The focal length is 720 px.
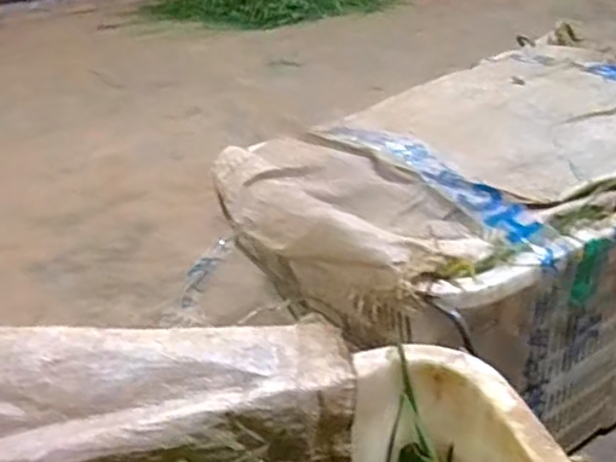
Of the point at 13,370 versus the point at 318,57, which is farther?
the point at 318,57

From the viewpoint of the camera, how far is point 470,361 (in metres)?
0.562

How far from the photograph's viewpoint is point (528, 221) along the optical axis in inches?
27.79

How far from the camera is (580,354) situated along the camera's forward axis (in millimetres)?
809

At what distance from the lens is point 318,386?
557mm

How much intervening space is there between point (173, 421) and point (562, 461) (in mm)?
276

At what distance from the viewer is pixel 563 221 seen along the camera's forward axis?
2.339ft

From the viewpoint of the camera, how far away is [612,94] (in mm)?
944

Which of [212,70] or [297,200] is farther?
[212,70]

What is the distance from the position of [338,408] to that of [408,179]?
0.302 metres

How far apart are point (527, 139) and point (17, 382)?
23.42 inches

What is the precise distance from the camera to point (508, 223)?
2.313 ft

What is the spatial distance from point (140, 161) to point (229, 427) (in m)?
1.747

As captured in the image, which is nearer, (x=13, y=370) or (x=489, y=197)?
(x=13, y=370)

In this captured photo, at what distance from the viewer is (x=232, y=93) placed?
100.28 inches

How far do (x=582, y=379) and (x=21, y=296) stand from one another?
1.113 meters

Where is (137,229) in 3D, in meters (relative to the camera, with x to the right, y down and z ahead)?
(-0.369, -0.005, 1.576)

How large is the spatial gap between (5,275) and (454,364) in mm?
1213

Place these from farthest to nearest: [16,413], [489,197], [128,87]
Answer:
[128,87] > [489,197] > [16,413]

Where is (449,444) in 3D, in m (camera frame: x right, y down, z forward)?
(0.115, 0.173, 0.584)

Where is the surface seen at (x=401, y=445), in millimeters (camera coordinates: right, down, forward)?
(77, 177, 598)

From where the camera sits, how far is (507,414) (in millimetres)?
505

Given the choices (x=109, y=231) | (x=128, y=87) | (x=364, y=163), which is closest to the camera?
(x=364, y=163)
